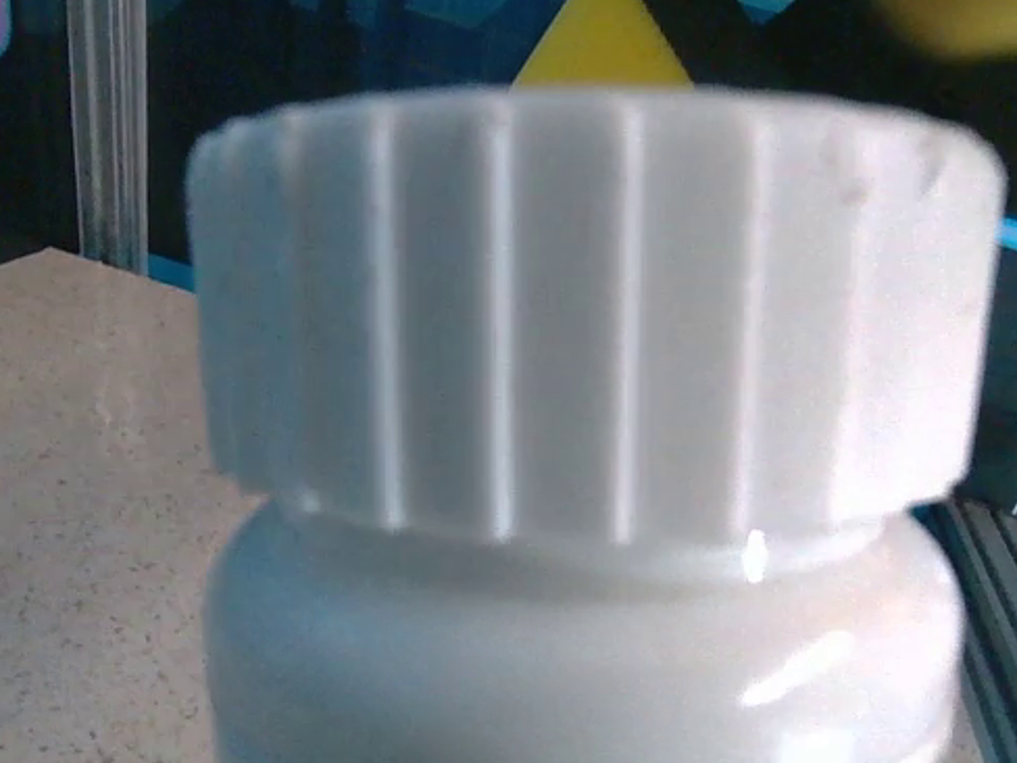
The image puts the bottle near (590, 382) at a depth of forty-six millimetres.
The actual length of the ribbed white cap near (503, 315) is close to fifty-four millimetres.
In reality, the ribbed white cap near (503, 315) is twenty-five millimetres wide.
